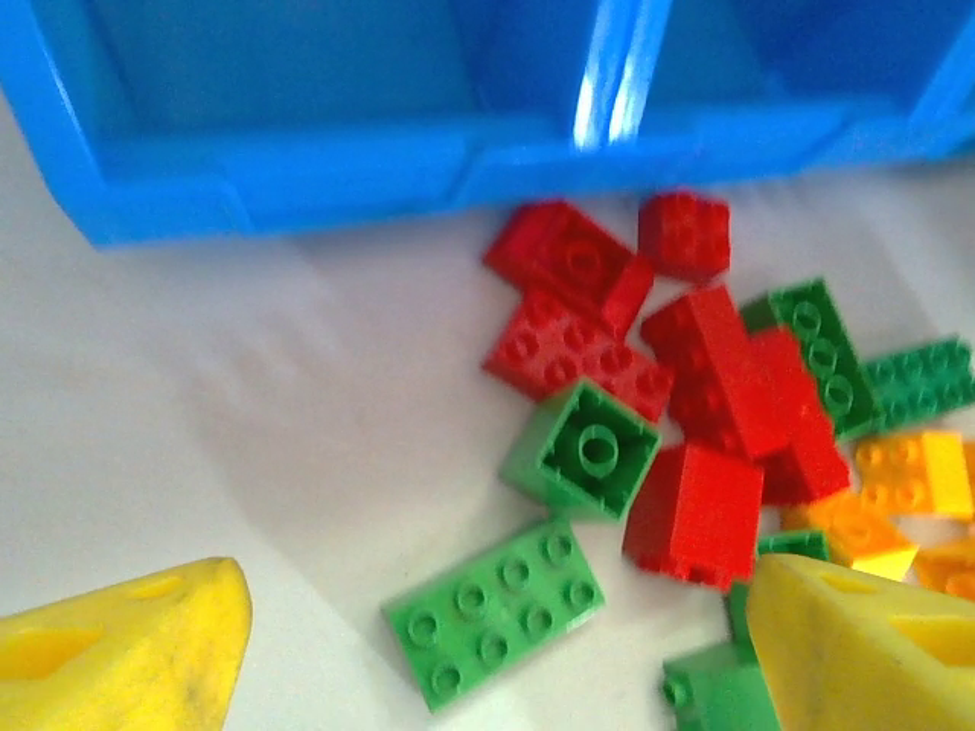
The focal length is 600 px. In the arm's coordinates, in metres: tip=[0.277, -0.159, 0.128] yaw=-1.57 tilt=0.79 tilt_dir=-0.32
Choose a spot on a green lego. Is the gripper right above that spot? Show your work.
Green lego: pixel (506, 602)
Where the gripper would land: (397, 568)
Offset right in the picture: about 0.031 m
Offset up in the picture: about -0.010 m
Picture right, in the arm's axes = (cos(yaw), sin(yaw)) = (cos(-1.57), sin(-1.57)) = (0.001, -1.000)
Picture up, in the arm's axes = (-sin(yaw), cos(yaw)) = (1.000, 0.001)
Move = offset right * picture right + offset up * picture up = 0.031 * (0.001, -1.000) + (-0.010) * (1.000, 0.001) = (-0.010, -0.031) m
Goal = tip + move = (0.277, -0.159) + (-0.010, -0.031) = (0.267, -0.190) m
Distance to move = sqrt((-0.010)^2 + (-0.031)^2) = 0.033 m
Lined up (within 0.02 m)? 0.033 >= 0.02, so no
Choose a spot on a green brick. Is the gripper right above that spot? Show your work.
Green brick: pixel (803, 308)
Where the gripper would land: (397, 568)
Offset right in the picture: about 0.158 m
Offset up in the picture: about 0.097 m
Picture right, in the arm's axes = (cos(yaw), sin(yaw)) = (cos(-1.57), sin(-1.57)) = (0.001, -1.000)
Picture up, in the arm's axes = (-sin(yaw), cos(yaw)) = (1.000, 0.001)
Move = offset right * picture right + offset up * picture up = 0.158 * (0.001, -1.000) + 0.097 * (1.000, 0.001) = (0.097, -0.158) m
Goal = tip + move = (0.277, -0.159) + (0.097, -0.158) = (0.374, -0.317) m
Distance to move = sqrt(0.097^2 + (-0.158)^2) = 0.185 m
Lined up (within 0.02 m)? 0.185 >= 0.02, so no
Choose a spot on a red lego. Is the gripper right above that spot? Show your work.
Red lego: pixel (692, 524)
Where the gripper would land: (397, 568)
Offset right in the picture: about 0.091 m
Offset up in the picture: about 0.012 m
Picture right, in the arm's axes = (cos(yaw), sin(yaw)) = (cos(-1.57), sin(-1.57)) = (0.001, -1.000)
Picture up, in the arm's axes = (-sin(yaw), cos(yaw)) = (1.000, 0.001)
Move = offset right * picture right + offset up * picture up = 0.091 * (0.001, -1.000) + 0.012 * (1.000, 0.001) = (0.012, -0.091) m
Goal = tip + move = (0.277, -0.159) + (0.012, -0.091) = (0.289, -0.250) m
Distance to move = sqrt(0.012^2 + (-0.091)^2) = 0.092 m
Lined up (within 0.02 m)? 0.092 >= 0.02, so no
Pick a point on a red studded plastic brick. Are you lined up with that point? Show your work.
Red studded plastic brick: pixel (550, 247)
Where the gripper would land: (397, 568)
Offset right in the picture: about 0.049 m
Offset up in the picture: about 0.111 m
Picture right, in the arm's axes = (cos(yaw), sin(yaw)) = (cos(-1.57), sin(-1.57)) = (0.001, -1.000)
Picture up, in the arm's axes = (-sin(yaw), cos(yaw)) = (1.000, 0.001)
Move = offset right * picture right + offset up * picture up = 0.049 * (0.001, -1.000) + 0.111 * (1.000, 0.001) = (0.111, -0.049) m
Goal = tip + move = (0.277, -0.159) + (0.111, -0.049) = (0.388, -0.208) m
Distance to move = sqrt(0.111^2 + (-0.049)^2) = 0.121 m
Lined up (within 0.02 m)? 0.121 >= 0.02, so no
